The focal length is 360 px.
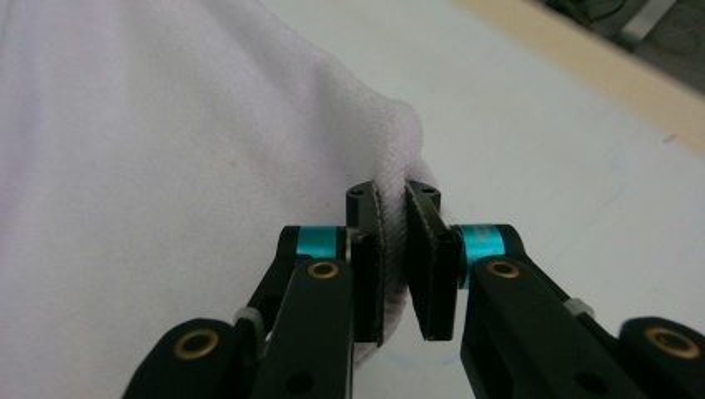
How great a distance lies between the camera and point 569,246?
0.172m

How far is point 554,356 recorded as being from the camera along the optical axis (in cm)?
5.0

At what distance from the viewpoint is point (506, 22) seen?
262 mm

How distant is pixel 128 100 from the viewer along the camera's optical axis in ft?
0.698

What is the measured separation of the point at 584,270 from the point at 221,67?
22.0 cm

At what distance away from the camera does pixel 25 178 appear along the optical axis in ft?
0.614

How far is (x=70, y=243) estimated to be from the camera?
170 millimetres

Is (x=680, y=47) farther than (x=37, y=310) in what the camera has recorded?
Yes

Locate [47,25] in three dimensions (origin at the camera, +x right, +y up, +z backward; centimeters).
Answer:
(-20.5, 11.7, -24.2)

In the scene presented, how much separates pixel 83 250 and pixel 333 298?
6.35 inches

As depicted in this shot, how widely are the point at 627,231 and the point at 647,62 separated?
1367 mm

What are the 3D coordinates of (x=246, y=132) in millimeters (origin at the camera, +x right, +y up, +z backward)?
(-58, 37, -199)

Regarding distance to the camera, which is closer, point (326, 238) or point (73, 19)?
point (326, 238)

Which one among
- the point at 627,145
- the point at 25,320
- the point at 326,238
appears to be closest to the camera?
the point at 326,238

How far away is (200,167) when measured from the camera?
0.625 ft

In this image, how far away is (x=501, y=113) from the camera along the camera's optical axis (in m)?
0.214

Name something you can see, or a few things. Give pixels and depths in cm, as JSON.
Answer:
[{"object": "towel", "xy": [125, 167], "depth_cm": 19.0}]

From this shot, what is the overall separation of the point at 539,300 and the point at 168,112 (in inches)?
8.36
